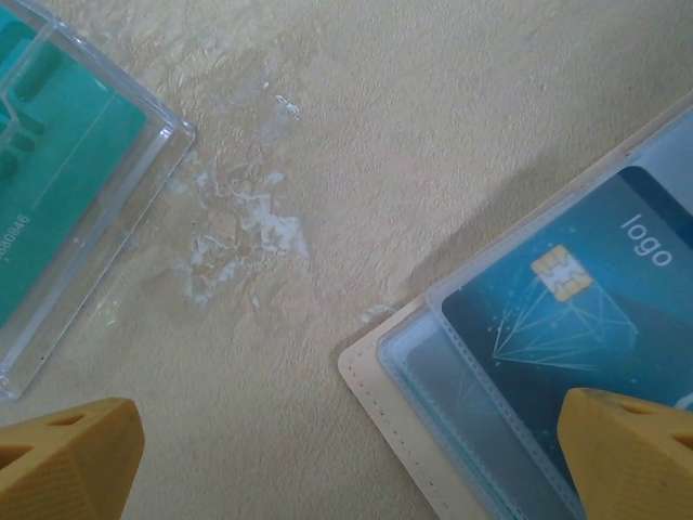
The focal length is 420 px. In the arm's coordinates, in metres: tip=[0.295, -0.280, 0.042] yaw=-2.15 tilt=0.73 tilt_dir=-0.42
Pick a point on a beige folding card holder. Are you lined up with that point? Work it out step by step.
Beige folding card holder: pixel (450, 495)
Going straight down, the gripper lands at: (356, 403)
Offset right in the image: about 0.024 m
Offset up in the image: about -0.022 m
Image right, in the arm's axes = (cos(yaw), sin(yaw)) = (cos(-2.15), sin(-2.15)) = (-0.547, -0.837)
Image up, in the arm's axes = (-sin(yaw), cos(yaw)) = (0.837, -0.547)
Move = offset right * image right + offset up * image up = 0.024 * (-0.547, -0.837) + (-0.022) * (0.837, -0.547) = (-0.032, -0.008) m
Goal = tip + move = (0.295, -0.280) + (-0.032, -0.008) = (0.263, -0.288) m
Distance to move = sqrt((-0.032)^2 + (-0.008)^2) = 0.033 m
Lined up (within 0.02 m)? 0.033 >= 0.02, so no
